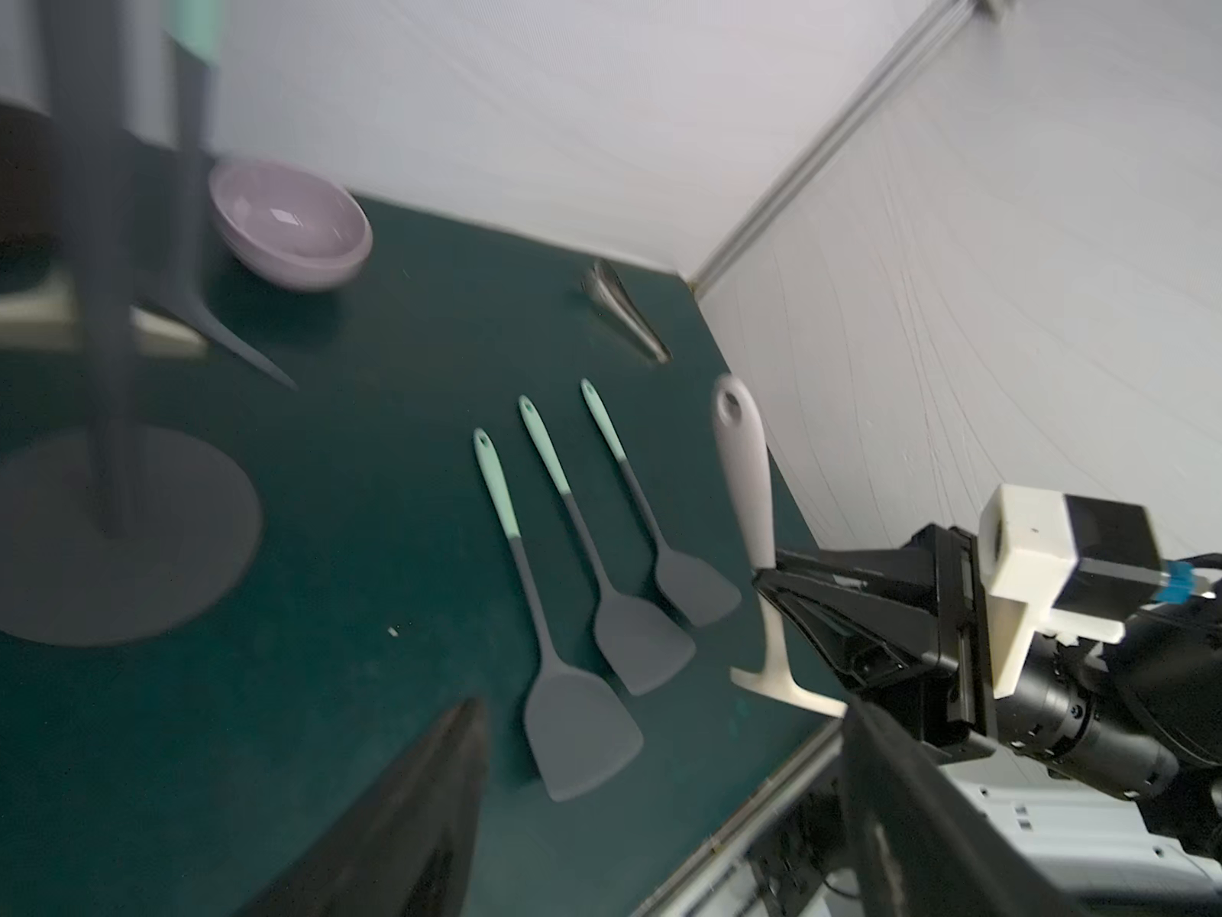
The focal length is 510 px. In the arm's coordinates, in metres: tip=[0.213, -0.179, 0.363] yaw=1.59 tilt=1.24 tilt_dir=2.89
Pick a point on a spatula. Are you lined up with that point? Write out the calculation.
Spatula: at (644, 644)
Where the gripper would land, going straight down: (317, 839)
Offset right in the picture ≈ 0.224 m
Offset up in the picture ≈ 0.150 m
Picture right, in the arm's axes = (cos(yaw), sin(yaw)) = (cos(1.59), sin(1.59)) = (-0.019, 1.000)
Picture up, in the arm's axes = (-sin(yaw), cos(yaw)) = (-1.000, -0.019)
Move = offset right * picture right + offset up * picture up = 0.224 * (-0.019, 1.000) + 0.150 * (-1.000, -0.019) = (-0.154, 0.221) m
Target = tip + move = (0.213, -0.179) + (-0.154, 0.221) = (0.059, 0.042) m
Length of the move = sqrt((-0.154)^2 + 0.221^2) = 0.269 m
Lined up (within 0.02 m)? 0.269 >= 0.02, so no
